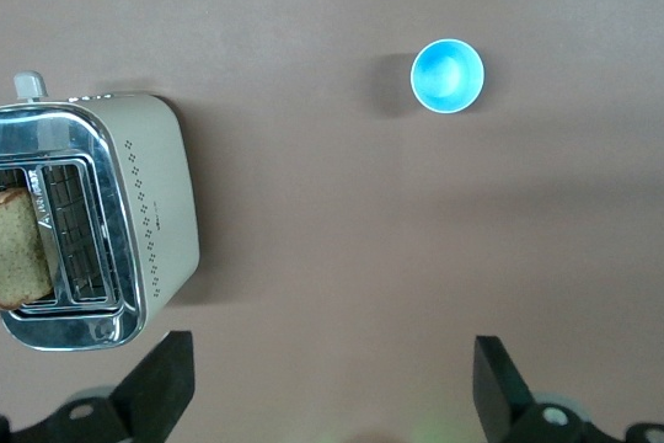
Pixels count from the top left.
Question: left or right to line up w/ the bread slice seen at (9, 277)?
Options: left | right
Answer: left

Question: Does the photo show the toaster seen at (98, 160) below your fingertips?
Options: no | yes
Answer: no

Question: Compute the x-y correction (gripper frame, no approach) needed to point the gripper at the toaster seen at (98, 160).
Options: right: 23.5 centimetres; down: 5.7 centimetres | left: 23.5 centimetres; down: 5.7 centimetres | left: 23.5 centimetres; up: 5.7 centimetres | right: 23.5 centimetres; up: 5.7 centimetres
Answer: left: 23.5 centimetres; up: 5.7 centimetres

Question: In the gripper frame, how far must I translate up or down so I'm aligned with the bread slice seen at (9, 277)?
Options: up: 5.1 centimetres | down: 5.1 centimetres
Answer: down: 5.1 centimetres

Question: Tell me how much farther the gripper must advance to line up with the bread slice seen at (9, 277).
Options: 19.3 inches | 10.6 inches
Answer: 10.6 inches

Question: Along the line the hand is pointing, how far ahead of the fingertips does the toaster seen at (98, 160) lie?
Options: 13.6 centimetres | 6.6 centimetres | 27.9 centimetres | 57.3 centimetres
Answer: 27.9 centimetres

